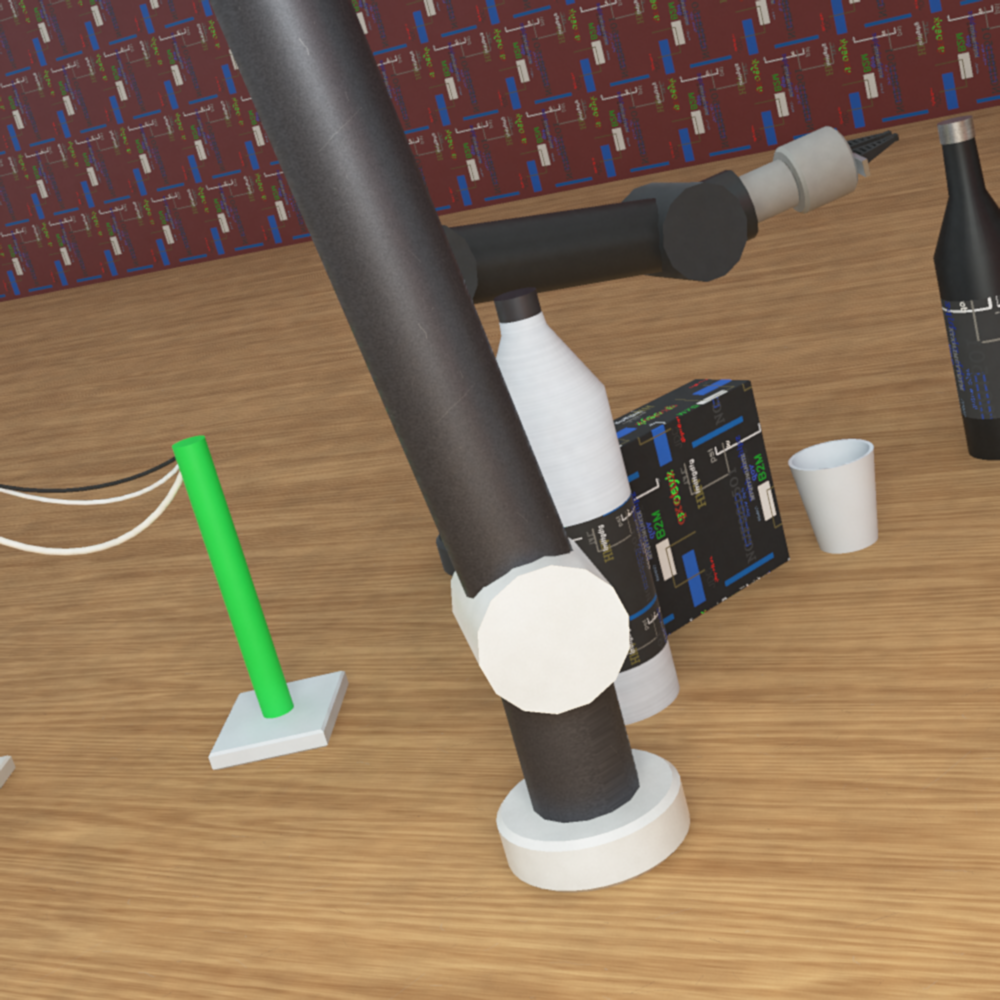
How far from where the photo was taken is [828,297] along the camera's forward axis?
2.198m

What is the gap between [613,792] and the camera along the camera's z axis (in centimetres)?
94.9

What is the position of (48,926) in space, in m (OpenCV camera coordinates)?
(-0.304, 0.287, 1.074)

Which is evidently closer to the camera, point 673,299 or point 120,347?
point 673,299

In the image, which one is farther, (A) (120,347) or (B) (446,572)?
(A) (120,347)

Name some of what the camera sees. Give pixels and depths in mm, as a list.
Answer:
- cup [838, 493]: 1301 mm

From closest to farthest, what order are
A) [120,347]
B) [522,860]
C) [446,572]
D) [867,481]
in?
[522,860] → [867,481] → [446,572] → [120,347]

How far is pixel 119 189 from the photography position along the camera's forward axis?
15.375 feet

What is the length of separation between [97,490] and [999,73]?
7.297 ft

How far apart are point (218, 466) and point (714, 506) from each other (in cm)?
107.6

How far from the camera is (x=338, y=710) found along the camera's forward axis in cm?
128.3

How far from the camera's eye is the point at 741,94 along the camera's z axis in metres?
3.718

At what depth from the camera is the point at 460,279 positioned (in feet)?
2.867

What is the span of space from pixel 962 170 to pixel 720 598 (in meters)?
0.433

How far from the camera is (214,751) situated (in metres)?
1.240

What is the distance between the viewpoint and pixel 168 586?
173.2 centimetres

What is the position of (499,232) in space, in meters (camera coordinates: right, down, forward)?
(0.000, -0.246, 1.468)

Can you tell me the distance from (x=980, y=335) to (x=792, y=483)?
22.7 cm
